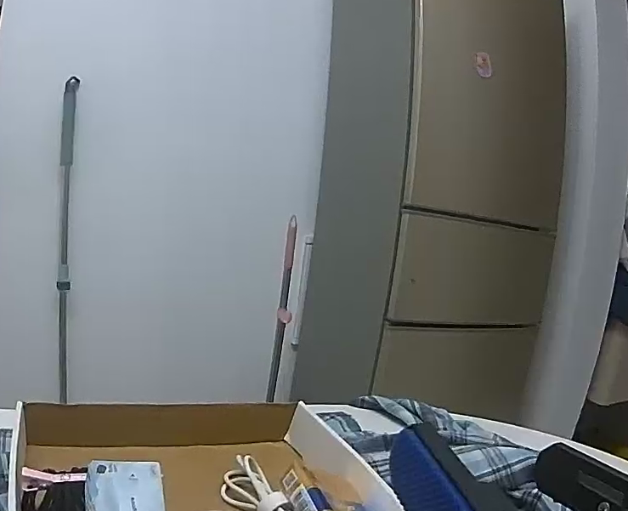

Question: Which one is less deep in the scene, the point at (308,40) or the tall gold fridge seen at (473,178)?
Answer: the tall gold fridge seen at (473,178)

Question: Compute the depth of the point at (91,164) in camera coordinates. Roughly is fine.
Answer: around 1.3 meters

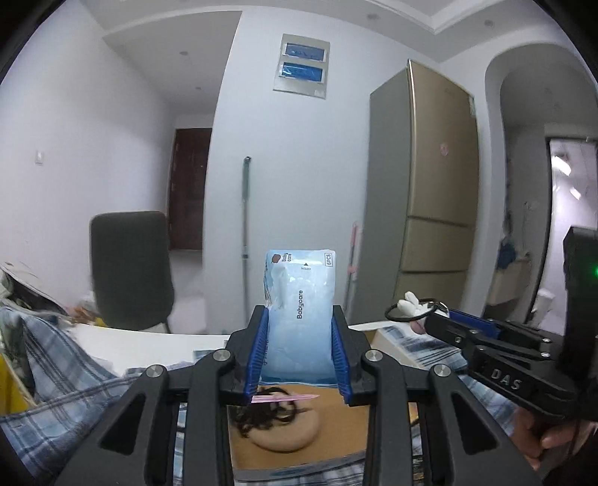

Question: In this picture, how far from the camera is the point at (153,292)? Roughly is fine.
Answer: around 0.9 meters

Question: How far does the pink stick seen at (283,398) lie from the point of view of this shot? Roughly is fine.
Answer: around 0.2 meters

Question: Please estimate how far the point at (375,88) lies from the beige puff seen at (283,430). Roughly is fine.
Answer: around 1.8 meters

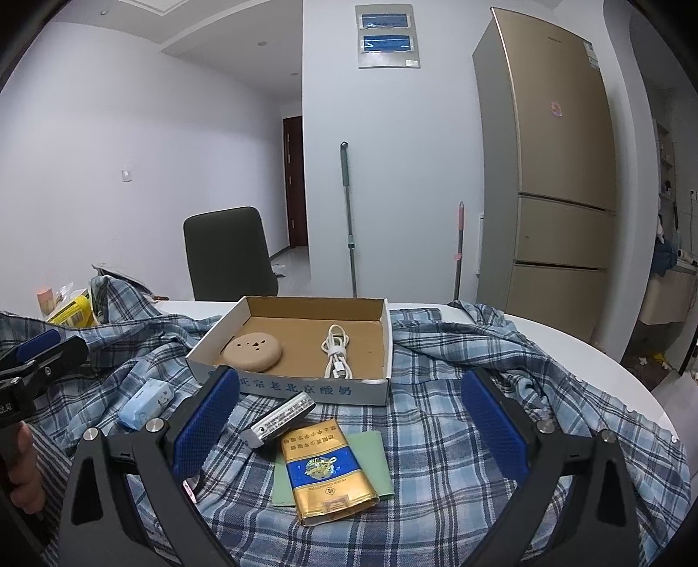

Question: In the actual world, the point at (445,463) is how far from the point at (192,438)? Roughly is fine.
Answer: around 0.2 meters

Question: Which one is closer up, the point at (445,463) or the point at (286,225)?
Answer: the point at (445,463)

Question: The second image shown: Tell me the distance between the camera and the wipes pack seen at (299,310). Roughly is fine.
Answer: around 0.1 meters

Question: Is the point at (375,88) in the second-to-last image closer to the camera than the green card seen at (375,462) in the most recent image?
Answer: no

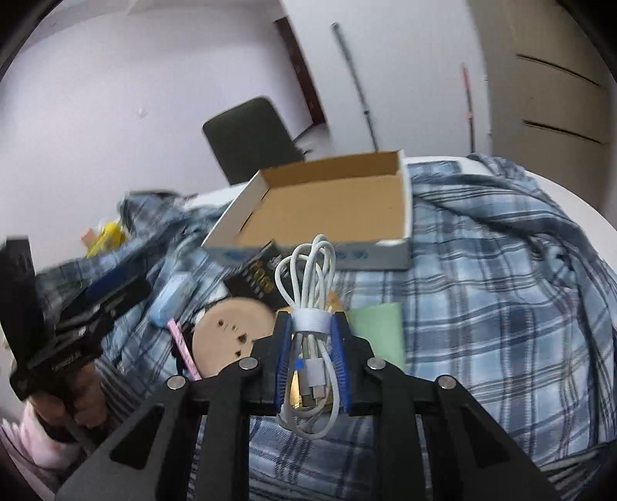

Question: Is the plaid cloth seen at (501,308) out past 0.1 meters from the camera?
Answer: yes

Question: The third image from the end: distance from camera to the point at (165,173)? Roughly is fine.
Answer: around 3.2 meters

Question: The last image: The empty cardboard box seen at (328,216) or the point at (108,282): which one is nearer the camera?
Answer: the point at (108,282)

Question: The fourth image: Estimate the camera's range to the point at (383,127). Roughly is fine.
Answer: around 1.1 meters

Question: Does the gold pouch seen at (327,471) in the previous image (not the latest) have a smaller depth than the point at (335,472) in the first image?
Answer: yes

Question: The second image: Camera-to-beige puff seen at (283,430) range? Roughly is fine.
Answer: around 0.2 meters

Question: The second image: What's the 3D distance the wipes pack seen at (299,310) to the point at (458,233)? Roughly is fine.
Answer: around 1.2 meters

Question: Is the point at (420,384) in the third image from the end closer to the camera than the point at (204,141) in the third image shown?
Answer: yes

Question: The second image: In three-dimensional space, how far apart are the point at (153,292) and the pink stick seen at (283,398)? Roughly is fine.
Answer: around 0.9 meters

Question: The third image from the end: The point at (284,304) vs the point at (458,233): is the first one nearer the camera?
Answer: yes

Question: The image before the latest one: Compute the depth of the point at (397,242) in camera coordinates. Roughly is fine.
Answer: around 1.4 meters

